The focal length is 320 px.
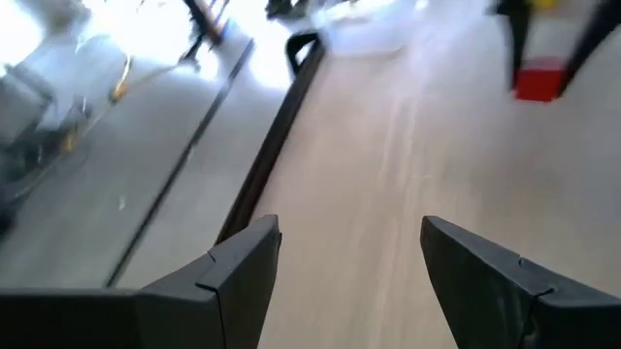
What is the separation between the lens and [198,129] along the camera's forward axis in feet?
6.58

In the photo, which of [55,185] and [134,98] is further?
[134,98]

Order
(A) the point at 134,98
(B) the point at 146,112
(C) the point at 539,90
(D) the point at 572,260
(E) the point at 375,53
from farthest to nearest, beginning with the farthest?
1. (A) the point at 134,98
2. (B) the point at 146,112
3. (E) the point at 375,53
4. (C) the point at 539,90
5. (D) the point at 572,260

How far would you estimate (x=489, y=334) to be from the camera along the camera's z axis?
70 millimetres

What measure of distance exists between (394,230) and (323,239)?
74 millimetres

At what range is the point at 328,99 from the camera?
0.45 m

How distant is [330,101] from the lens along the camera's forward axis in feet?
1.48

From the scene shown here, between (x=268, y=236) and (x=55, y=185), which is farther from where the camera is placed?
(x=55, y=185)

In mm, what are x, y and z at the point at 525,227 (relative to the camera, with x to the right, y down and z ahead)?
(188, 44, 275)

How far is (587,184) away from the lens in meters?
0.28

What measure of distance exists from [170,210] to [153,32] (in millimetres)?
2418

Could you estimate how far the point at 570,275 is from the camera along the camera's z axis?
9.68 inches

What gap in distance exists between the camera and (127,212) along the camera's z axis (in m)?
1.76

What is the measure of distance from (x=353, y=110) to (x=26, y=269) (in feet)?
7.29

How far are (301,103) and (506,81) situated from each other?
0.873 ft

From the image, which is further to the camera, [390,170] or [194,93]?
[194,93]

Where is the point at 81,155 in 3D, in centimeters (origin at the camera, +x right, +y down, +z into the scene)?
(-169.6, -16.5, 228.0)

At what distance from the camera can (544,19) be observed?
0.40m

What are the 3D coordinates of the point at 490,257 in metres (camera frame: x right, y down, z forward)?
(0.041, 0.018, 0.073)

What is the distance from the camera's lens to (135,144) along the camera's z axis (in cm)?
213.1

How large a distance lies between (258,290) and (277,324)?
0.24 metres

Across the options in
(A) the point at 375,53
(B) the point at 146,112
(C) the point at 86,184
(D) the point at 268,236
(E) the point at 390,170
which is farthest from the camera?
(B) the point at 146,112

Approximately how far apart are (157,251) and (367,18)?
1.50 m
